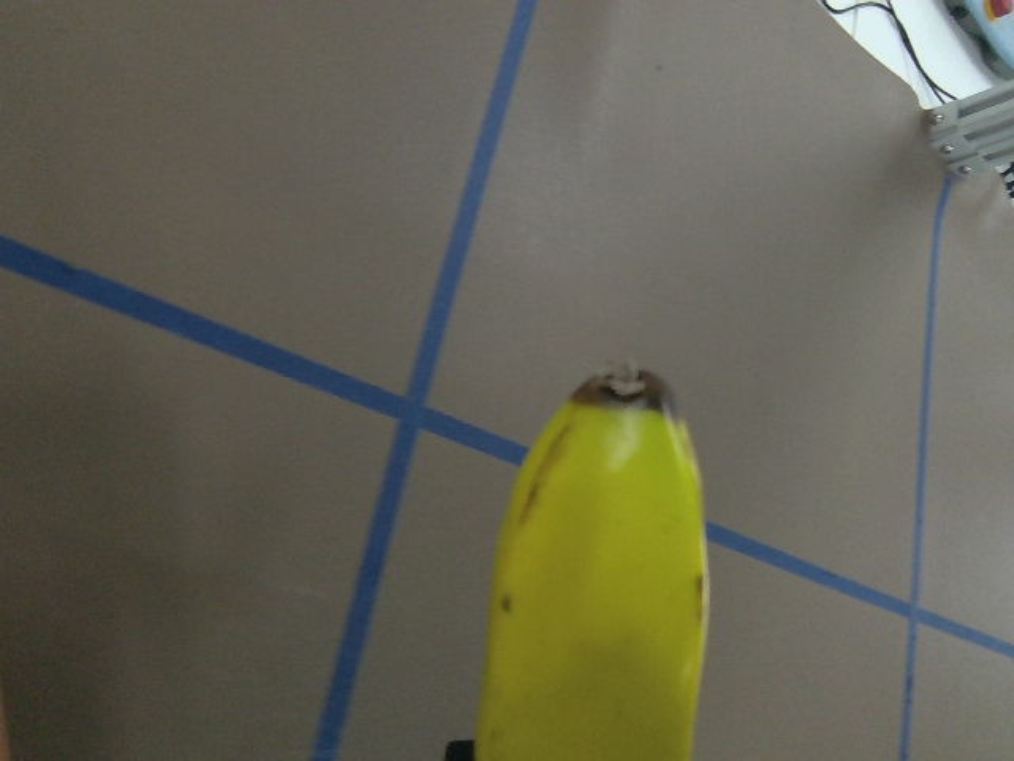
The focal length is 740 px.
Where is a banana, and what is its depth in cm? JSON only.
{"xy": [599, 579], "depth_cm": 11.3}
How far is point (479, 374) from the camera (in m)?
0.335
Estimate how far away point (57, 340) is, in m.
0.245
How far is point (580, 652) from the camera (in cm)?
11.2
